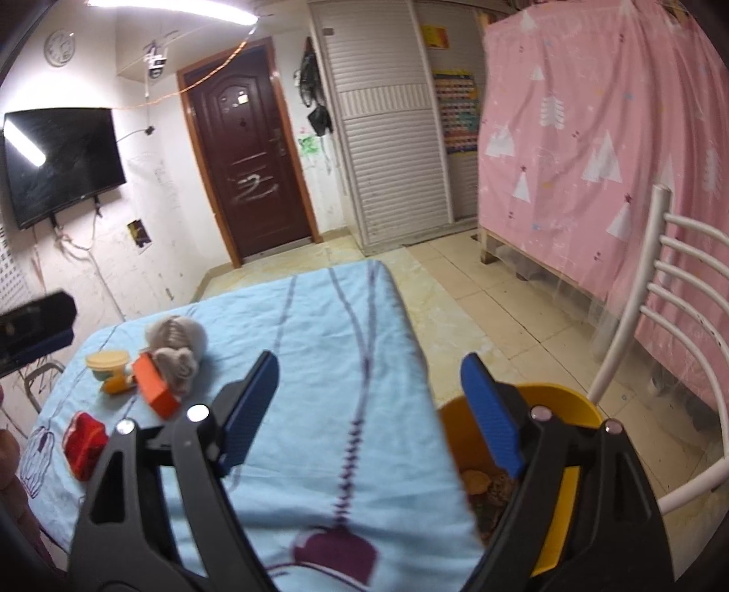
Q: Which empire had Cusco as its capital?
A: The Inca Empire
Q: Nearer to camera: the yellow bin at pixel x=565, y=405, or the dark door at pixel x=248, y=160?
A: The yellow bin.
Q: Using depth, how far is the dark door at pixel x=248, y=160 from the yellow bin at pixel x=565, y=405?
A: About 261 centimeters.
Q: Depth of pixel x=211, y=280 minus depth of pixel x=421, y=445?
A: About 222 centimeters.
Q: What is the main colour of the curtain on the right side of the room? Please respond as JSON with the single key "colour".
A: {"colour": "pink"}
Q: Which is nearer to the camera, would you say: pixel x=337, y=254 or pixel x=491, y=216?
A: Pixel x=491, y=216.
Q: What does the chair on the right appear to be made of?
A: The chair appears to be made of metal tubing with a pale finish.
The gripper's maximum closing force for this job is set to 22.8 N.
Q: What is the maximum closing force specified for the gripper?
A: 22.8 N
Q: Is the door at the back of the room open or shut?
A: Shut
